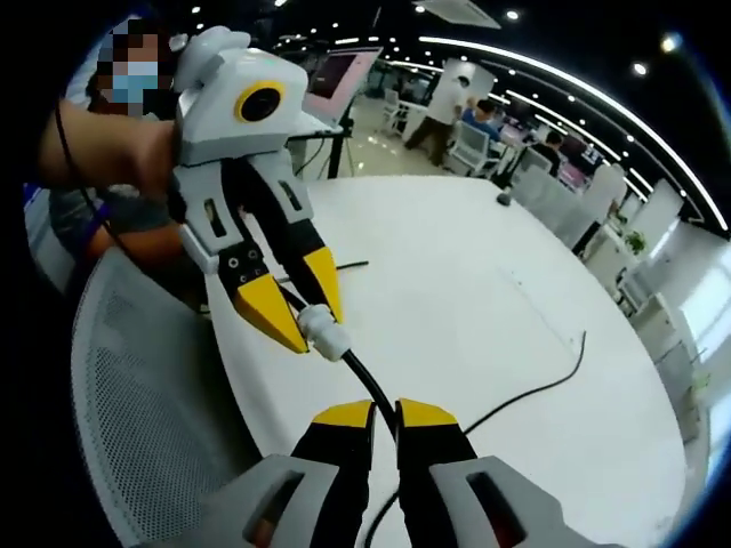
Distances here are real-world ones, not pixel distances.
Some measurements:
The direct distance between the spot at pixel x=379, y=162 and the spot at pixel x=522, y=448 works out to 311.8cm.
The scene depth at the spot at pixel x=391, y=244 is 48.3cm.
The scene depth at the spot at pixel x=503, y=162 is 265.1cm.
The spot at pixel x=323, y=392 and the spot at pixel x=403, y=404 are 19.7cm apart.
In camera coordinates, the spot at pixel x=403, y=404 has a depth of 9.9cm.
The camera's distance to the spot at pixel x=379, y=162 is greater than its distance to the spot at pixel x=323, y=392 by 253.6cm.
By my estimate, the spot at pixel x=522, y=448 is 24.7cm from the camera.
